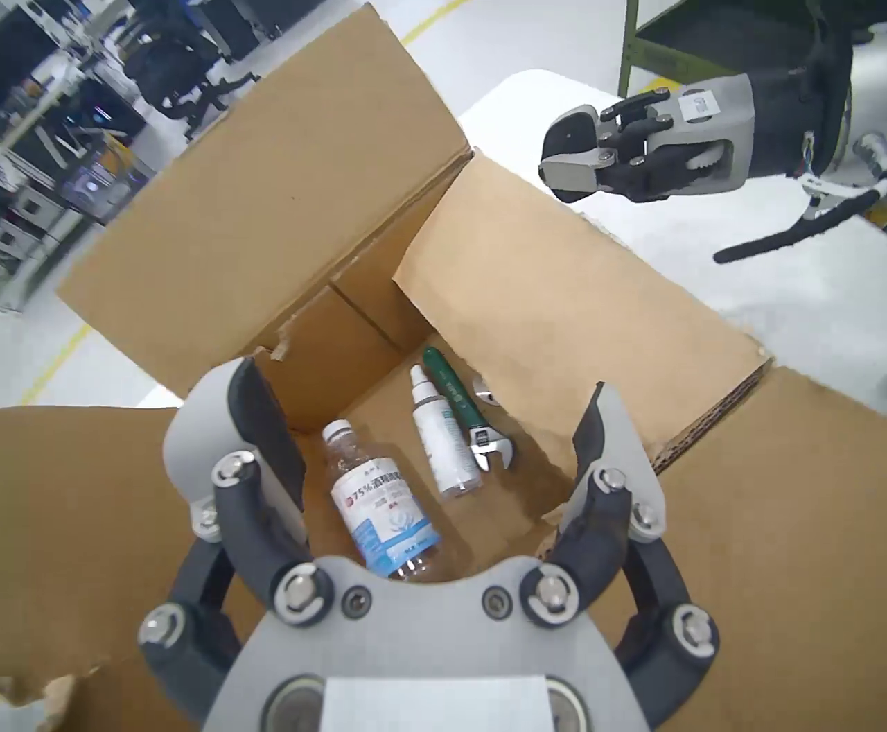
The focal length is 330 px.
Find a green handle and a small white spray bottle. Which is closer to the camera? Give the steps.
Green handle: at (441, 372), depth ~ 34.3 cm
Small white spray bottle: at (454, 466), depth ~ 30.1 cm
Comparison: 30.1 < 34.3
Answer: small white spray bottle
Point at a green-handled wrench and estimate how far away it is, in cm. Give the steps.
Pixel: (488, 441)
Edges: (438, 350), (493, 451)
Size in the image = sqrt((493 - 438)**2 + (451 - 350)**2) = 115 px
True size ~ 11.9 cm
Depth = focal length * true size / size in the image = 330 * 11.9 / 115 = 34.1 cm
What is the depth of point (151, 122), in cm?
277.6
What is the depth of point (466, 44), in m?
1.655
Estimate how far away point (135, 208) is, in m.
0.234
